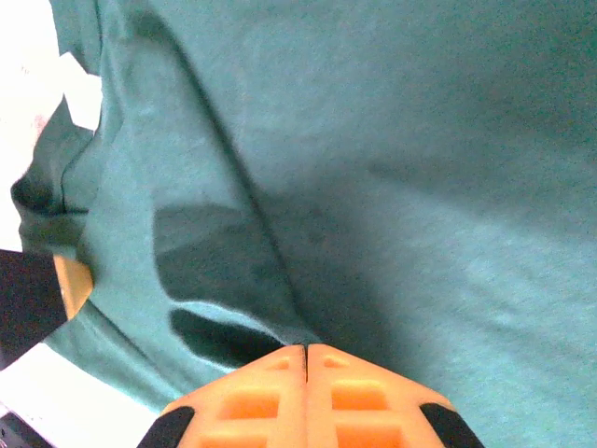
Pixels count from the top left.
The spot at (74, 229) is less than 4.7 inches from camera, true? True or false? false
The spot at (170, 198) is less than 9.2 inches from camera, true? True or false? true
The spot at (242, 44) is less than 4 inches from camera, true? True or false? false
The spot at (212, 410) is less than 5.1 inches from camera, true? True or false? true
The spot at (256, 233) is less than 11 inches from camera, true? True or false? true
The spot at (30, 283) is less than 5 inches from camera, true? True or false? false
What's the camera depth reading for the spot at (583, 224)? 4.4 inches
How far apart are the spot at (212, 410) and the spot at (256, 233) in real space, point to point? 3.9 inches
